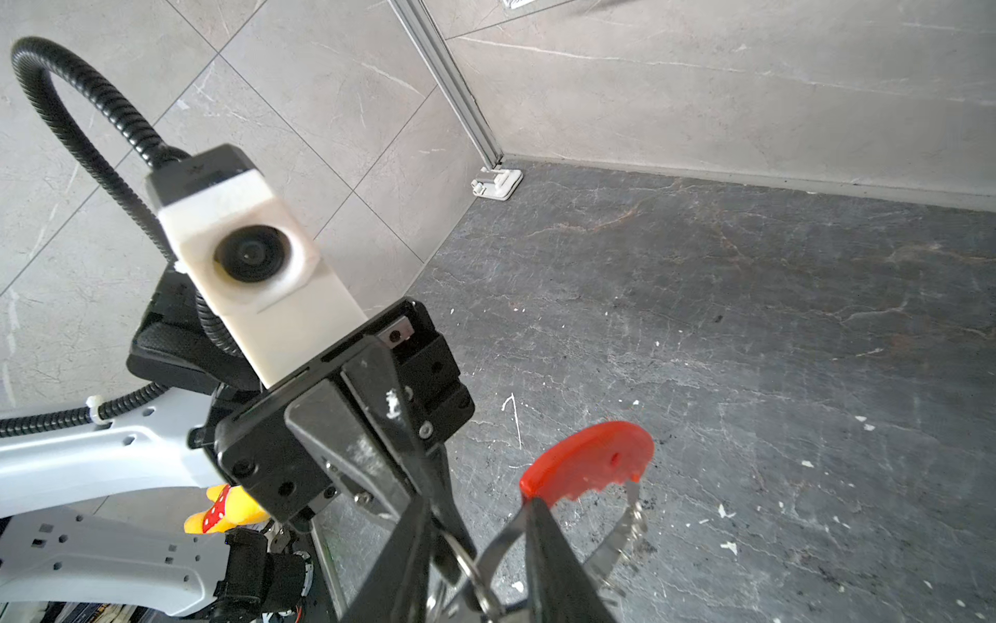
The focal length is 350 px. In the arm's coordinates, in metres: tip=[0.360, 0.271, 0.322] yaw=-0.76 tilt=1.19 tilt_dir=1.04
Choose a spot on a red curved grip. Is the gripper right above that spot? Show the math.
Red curved grip: pixel (565, 470)
Spot straight below the gripper: (656, 579)
Gap right in the picture ≈ 0.015 m, ignoring height (the point only appears left of the landing spot because of the viewpoint)
Gap up in the picture ≈ 0.017 m
Picture right, in the arm's axes = (cos(yaw), sin(yaw)) = (cos(-0.76), sin(-0.76)) = (0.725, -0.689)
Picture up, in the arm's axes = (-sin(yaw), cos(yaw)) = (0.689, 0.725)
Move = gap right · picture right + gap up · picture up = 0.015 · (0.725, -0.689) + 0.017 · (0.689, 0.725) = (0.023, 0.002) m
Goal = tip + move = (0.360, 0.271) + (0.023, 0.002) = (0.383, 0.273) m
Length of the move = √(0.023² + 0.002²) = 0.023 m
Lined up (within 0.02 m)? 0.023 ≥ 0.02, so no
